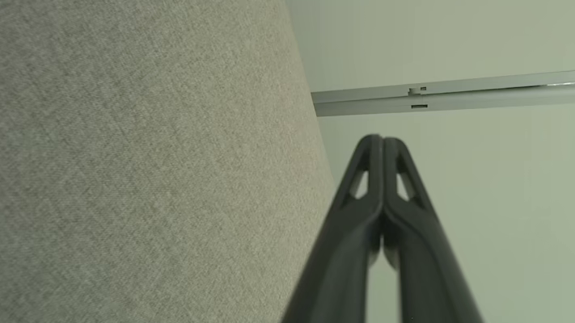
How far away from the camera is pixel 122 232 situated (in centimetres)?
18.6

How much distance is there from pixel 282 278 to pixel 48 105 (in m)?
0.227

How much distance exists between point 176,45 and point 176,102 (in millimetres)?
30

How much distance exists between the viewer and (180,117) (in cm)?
21.7

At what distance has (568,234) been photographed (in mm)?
837

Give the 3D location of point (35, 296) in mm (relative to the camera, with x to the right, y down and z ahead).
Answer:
(-85, 46, 153)

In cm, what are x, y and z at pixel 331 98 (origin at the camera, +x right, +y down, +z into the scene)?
(8.2, -12.1, 76.3)

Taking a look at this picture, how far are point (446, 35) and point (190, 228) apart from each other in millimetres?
535

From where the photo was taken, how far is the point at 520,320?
111.7 centimetres

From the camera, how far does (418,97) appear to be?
70.5 cm

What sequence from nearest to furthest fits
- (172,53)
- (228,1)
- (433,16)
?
(172,53), (228,1), (433,16)

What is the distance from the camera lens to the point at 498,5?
1.749 ft

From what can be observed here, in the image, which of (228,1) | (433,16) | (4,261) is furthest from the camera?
(433,16)

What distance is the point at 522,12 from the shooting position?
530 millimetres

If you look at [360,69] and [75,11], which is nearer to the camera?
[75,11]

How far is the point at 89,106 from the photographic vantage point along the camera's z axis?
0.169 meters

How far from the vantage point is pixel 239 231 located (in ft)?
0.889

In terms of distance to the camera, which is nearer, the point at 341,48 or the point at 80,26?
the point at 80,26

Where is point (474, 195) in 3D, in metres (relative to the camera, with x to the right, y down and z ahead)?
(0.410, 0.080, 0.834)

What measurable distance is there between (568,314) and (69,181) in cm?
131.7

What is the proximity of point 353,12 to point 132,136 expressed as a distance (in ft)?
1.691

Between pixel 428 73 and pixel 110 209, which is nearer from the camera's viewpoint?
pixel 110 209
